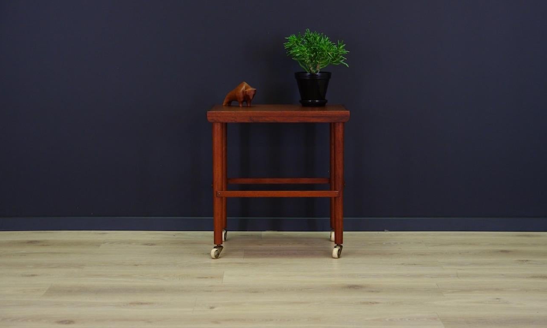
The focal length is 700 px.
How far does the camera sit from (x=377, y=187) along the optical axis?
2812mm

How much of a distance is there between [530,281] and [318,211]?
89 cm

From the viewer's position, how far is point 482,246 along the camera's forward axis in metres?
2.62

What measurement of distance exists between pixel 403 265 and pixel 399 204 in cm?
48

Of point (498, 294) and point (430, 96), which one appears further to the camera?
point (430, 96)

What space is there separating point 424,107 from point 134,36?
3.85 ft

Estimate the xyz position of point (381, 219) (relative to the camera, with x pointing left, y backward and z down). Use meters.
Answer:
(-0.43, -2.82, 0.22)

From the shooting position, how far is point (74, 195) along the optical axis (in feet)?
9.27

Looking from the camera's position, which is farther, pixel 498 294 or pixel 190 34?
pixel 190 34

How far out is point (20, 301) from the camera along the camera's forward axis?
6.71 ft

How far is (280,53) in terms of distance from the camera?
275cm

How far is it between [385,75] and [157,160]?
97 cm

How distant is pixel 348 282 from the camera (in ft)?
7.27

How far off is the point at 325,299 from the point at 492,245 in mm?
880

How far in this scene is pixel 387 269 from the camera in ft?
7.66

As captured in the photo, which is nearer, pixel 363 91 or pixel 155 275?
pixel 155 275

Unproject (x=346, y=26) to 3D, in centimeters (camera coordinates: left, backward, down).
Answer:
(-29, -274, -54)

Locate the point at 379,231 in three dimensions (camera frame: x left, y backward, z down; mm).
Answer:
(-426, -2824, 272)

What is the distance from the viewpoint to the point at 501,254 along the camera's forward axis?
252 cm

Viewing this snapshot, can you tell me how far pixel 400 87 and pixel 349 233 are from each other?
0.61m

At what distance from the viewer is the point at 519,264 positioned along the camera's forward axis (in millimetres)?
2394
